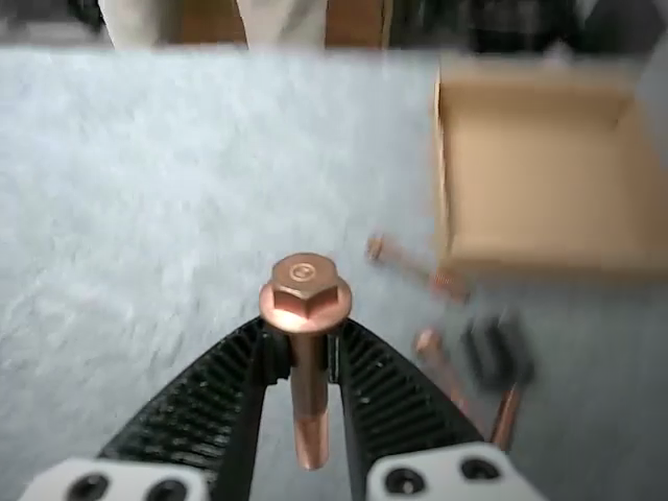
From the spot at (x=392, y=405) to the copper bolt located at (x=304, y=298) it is 0.031 metres.
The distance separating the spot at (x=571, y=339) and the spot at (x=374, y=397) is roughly 0.244 metres.
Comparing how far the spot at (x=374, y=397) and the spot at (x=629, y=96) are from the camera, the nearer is the spot at (x=374, y=397).
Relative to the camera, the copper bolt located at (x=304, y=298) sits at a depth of 0.110 metres.
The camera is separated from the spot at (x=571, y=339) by 0.292 metres.
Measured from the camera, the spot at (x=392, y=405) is 0.094 metres away.
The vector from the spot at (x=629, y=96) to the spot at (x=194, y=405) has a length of 0.386 metres.
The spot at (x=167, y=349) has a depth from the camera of 0.295 metres.
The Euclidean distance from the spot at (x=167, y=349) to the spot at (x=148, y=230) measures 0.093 metres.
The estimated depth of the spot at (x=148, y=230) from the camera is 0.342 metres.
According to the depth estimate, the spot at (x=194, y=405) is 0.093 metres from the camera.
